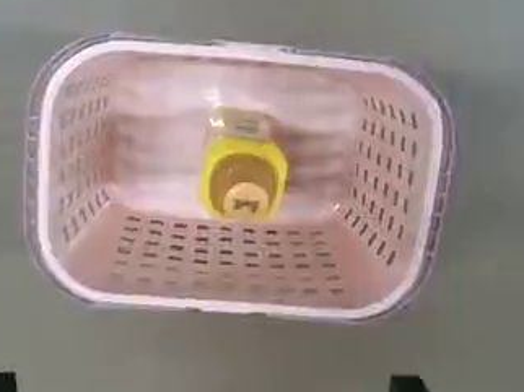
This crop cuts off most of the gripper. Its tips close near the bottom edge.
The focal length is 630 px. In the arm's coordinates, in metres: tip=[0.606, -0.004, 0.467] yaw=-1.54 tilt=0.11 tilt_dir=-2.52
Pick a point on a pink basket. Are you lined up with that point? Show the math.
Pink basket: pixel (119, 228)
Spot straight below the gripper: (210, 162)
Offset right in the image ≈ -0.084 m
Offset up in the image ≈ -0.083 m
Image right, in the arm's axes = (cos(yaw), sin(yaw)) = (cos(-1.54), sin(-1.54)) = (0.031, -1.000)
Image up, in the arm's axes = (-sin(yaw), cos(yaw)) = (1.000, 0.031)
Move = offset right × image right + offset up × image up = -0.084 × (0.031, -1.000) + (-0.083) × (1.000, 0.031) = (-0.086, 0.081) m
Target = tip + move = (0.606, -0.004) + (-0.086, 0.081) = (0.520, 0.077) m
Distance to move = √((-0.086)² + 0.081²) = 0.118 m
Lined up (within 0.02 m)? 0.118 ≥ 0.02, so no
